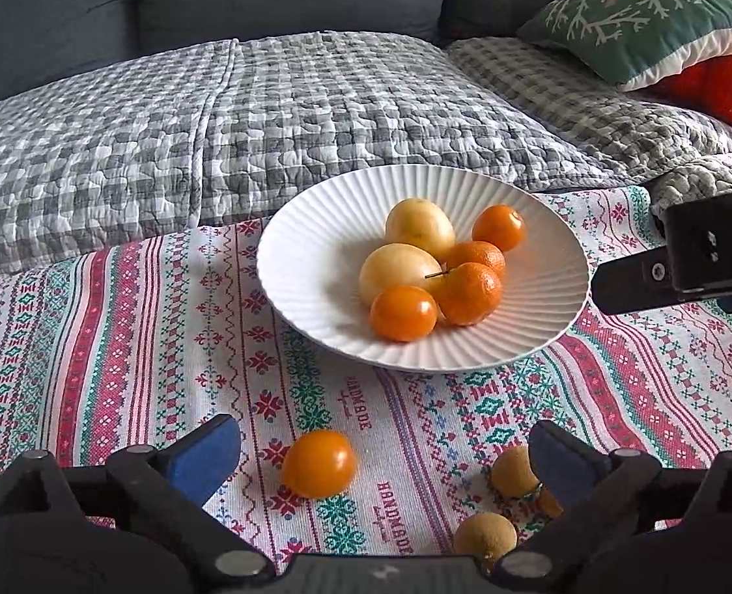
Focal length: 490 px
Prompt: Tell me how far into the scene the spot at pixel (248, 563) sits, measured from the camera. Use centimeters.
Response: The distance from the camera to the spot at pixel (248, 563) is 6 centimeters.

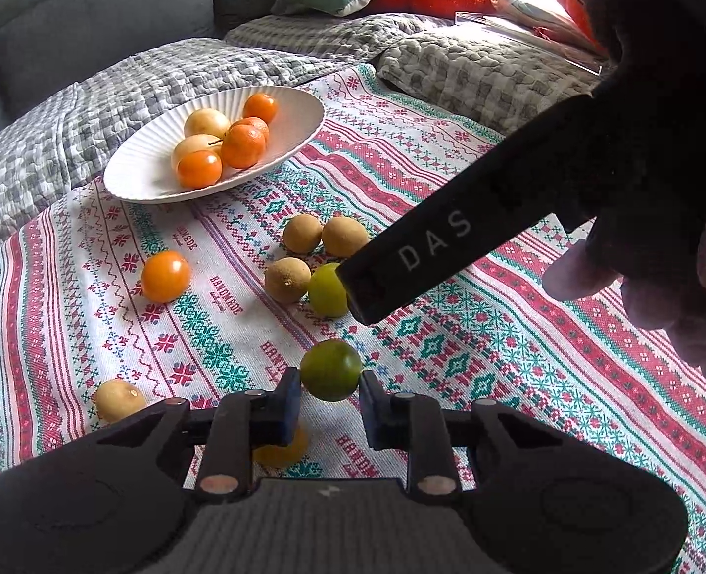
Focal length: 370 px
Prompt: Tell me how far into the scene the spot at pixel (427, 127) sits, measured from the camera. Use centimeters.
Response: The distance from the camera to the spot at pixel (427, 127) is 33 centimeters.

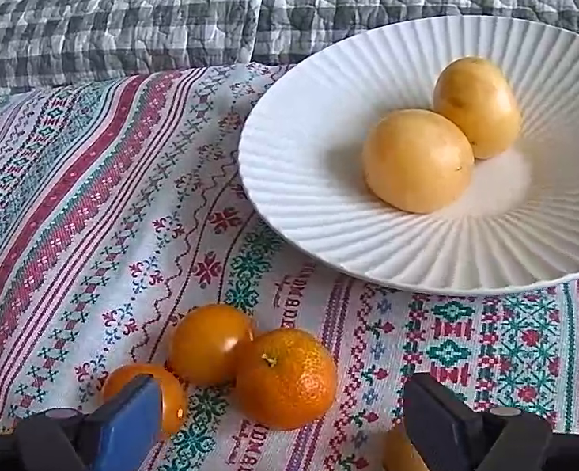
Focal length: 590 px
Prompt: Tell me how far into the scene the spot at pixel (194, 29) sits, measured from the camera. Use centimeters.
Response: The distance from the camera to the spot at pixel (194, 29) is 40 centimeters.

